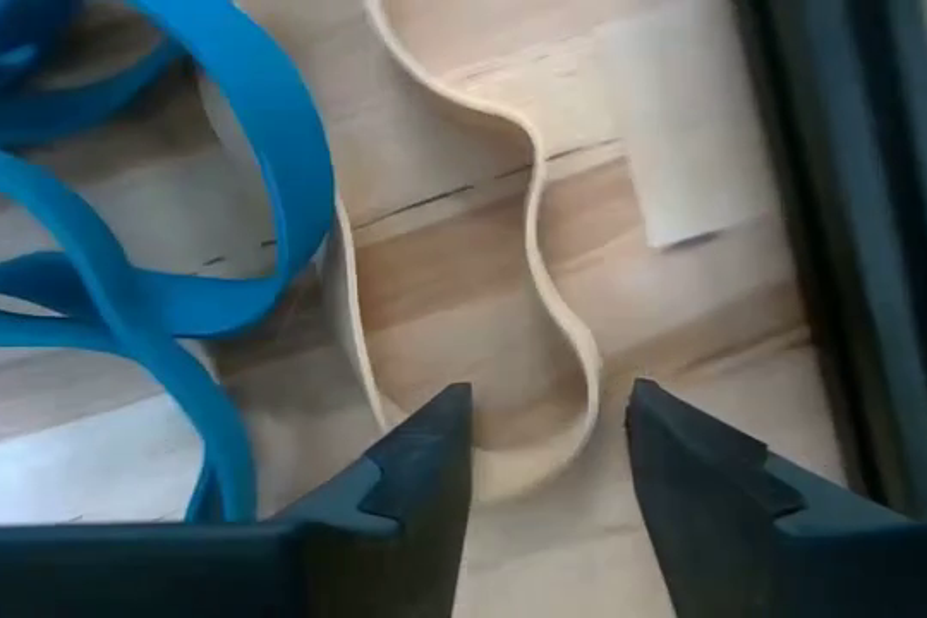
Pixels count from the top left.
Work out where to send the fingers, relative to themselves, to reach the black frame rail located at 840,52.
Answer: 0.046 meters right, 0.064 meters up, 0.007 meters forward
